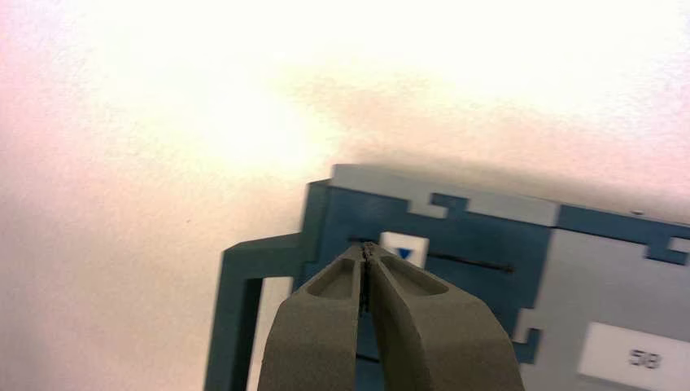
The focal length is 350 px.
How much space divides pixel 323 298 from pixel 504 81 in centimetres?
21.0

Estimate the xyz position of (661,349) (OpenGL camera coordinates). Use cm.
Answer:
(13.8, -6.8, -15.0)

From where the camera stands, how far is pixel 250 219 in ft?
0.860

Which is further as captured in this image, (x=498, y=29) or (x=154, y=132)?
(x=154, y=132)

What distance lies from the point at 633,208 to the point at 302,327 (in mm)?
251

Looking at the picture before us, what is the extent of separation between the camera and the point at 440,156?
0.240 metres

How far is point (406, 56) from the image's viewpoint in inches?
9.37

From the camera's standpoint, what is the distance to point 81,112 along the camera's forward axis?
27.5cm

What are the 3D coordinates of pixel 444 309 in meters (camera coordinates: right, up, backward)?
(0.024, -0.027, -0.080)

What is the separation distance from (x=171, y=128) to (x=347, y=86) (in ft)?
0.456

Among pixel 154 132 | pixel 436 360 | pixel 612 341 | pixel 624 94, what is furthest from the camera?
pixel 154 132

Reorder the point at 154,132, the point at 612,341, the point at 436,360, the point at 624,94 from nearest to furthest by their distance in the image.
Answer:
the point at 436,360
the point at 612,341
the point at 624,94
the point at 154,132

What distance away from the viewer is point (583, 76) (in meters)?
0.224

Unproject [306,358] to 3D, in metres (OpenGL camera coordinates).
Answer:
(-0.007, -0.033, -0.069)

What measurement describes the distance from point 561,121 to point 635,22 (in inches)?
2.91

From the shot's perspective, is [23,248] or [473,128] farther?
[23,248]

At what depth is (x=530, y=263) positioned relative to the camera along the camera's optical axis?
0.154 m

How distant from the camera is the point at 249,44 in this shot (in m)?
0.252

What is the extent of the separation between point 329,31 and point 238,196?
137 mm

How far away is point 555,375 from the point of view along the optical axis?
0.511 feet

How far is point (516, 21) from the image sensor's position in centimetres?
22.7

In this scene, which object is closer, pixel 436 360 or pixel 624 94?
pixel 436 360

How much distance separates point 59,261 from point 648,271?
39.6 cm
